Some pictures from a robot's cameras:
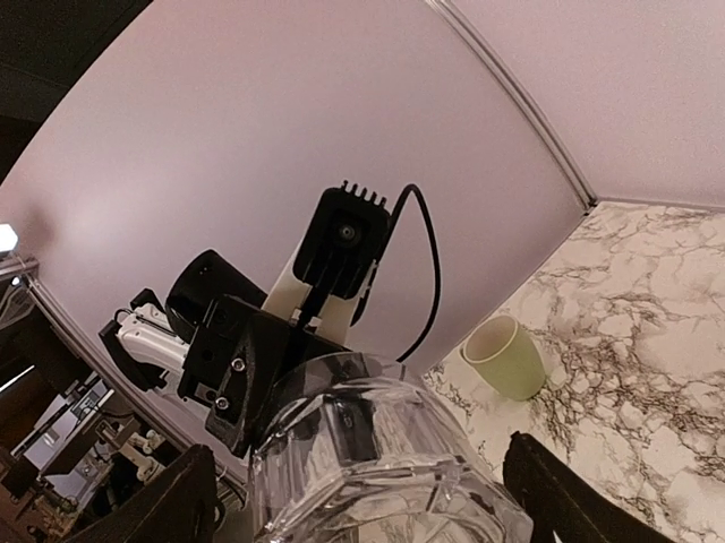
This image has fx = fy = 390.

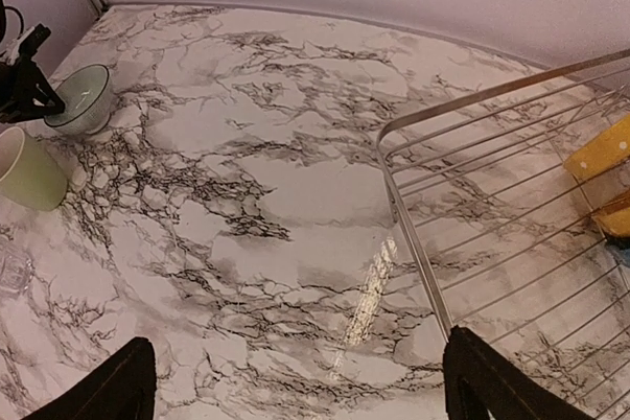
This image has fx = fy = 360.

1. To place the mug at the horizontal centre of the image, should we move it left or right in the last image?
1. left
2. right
2.
